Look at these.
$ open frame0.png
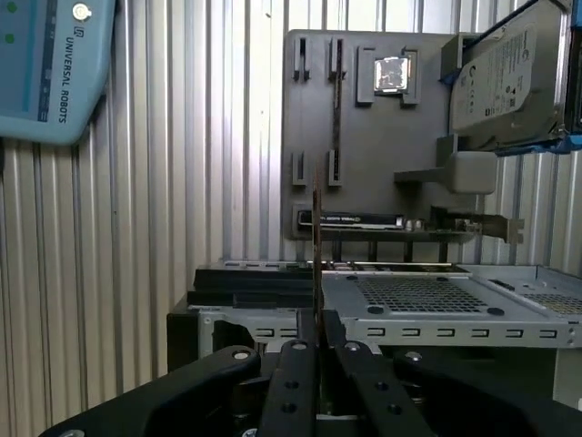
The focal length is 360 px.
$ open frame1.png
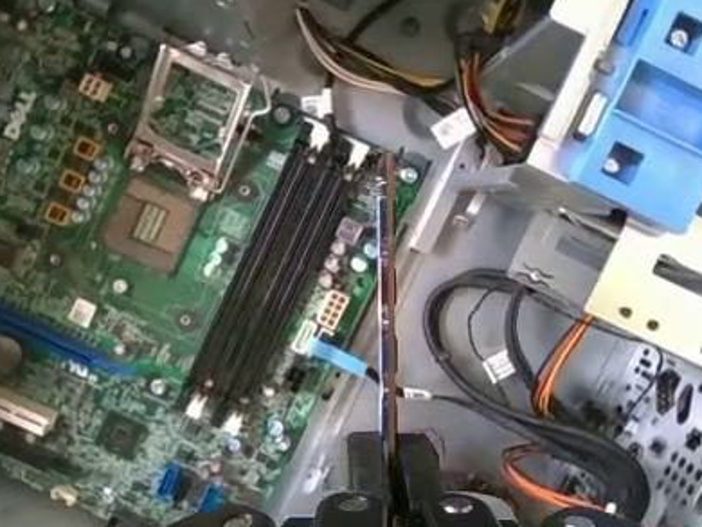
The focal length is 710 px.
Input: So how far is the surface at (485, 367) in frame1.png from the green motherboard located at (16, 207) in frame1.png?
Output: Approx. 260 mm.
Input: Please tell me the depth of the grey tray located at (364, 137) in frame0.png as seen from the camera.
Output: Approx. 373 mm.
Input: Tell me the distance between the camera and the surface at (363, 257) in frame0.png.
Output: Approx. 393 mm.
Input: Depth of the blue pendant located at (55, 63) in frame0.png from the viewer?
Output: Approx. 334 mm.
